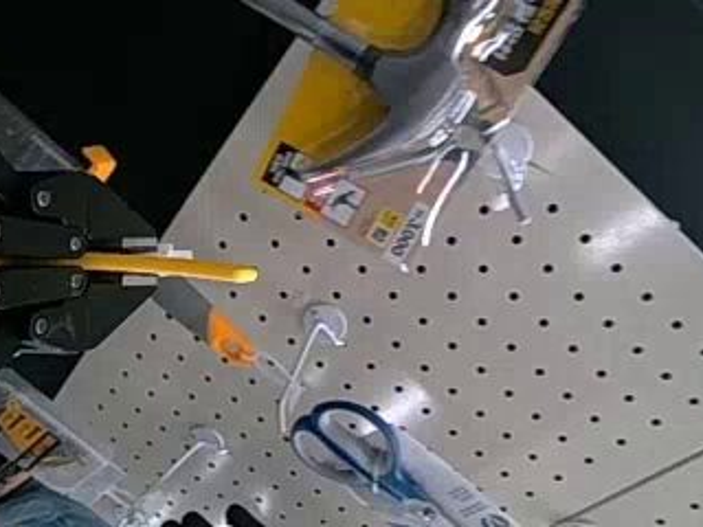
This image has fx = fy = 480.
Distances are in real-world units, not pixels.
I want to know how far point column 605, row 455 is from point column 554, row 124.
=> Close to 255mm.
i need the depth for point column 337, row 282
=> 344mm or so.
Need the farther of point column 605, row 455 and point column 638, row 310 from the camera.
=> Point column 605, row 455 is the farther one.
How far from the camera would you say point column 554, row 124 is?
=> About 276mm from the camera.
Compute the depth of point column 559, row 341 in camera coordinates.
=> The depth is 330mm.
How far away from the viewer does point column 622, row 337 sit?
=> Point column 622, row 337 sits about 320mm away.
